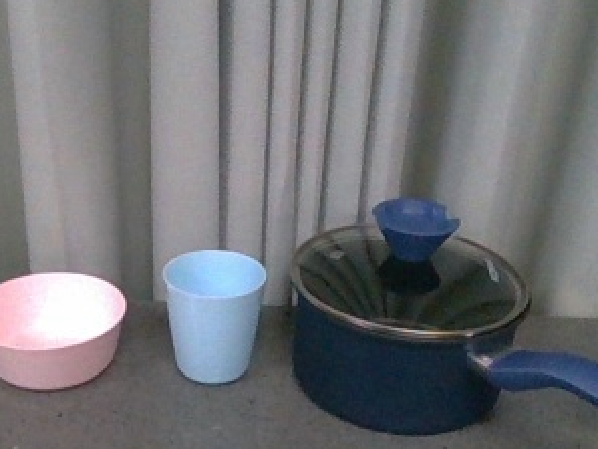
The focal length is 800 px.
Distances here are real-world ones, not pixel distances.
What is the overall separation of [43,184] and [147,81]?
4.62 inches

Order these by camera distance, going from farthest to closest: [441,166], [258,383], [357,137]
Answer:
[441,166], [357,137], [258,383]

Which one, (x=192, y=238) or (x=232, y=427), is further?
(x=192, y=238)

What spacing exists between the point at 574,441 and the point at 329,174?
27.3 cm

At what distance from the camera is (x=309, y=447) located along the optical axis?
53.1 cm

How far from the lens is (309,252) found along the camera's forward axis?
60.8cm

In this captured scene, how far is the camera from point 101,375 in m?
0.59

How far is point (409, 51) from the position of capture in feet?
2.05

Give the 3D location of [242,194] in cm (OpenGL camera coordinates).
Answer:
(-4.7, 2.4, -66.2)

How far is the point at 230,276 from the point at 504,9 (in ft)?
0.92

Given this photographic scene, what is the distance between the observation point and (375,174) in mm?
666

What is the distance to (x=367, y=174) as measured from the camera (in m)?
0.67

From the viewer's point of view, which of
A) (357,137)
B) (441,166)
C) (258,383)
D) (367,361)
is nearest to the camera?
(367,361)

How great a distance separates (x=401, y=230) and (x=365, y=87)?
13.2cm

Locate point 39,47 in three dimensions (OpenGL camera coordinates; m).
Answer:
(-0.190, 0.129, -0.587)

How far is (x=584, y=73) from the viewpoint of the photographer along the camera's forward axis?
66.8 cm

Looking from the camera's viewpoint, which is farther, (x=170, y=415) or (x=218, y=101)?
(x=218, y=101)

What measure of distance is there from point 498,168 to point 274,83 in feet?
0.63

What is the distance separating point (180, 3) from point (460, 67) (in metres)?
0.23

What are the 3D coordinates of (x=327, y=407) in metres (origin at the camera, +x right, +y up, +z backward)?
(0.020, -0.131, -0.569)

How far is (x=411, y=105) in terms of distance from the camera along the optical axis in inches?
25.73

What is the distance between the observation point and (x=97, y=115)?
0.63 meters

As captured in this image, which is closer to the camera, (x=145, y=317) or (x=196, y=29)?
(x=196, y=29)
